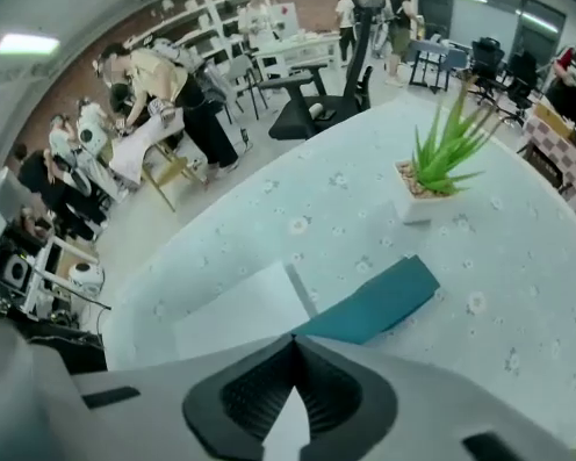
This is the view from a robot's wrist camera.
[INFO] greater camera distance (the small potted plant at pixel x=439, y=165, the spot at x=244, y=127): spot at x=244, y=127
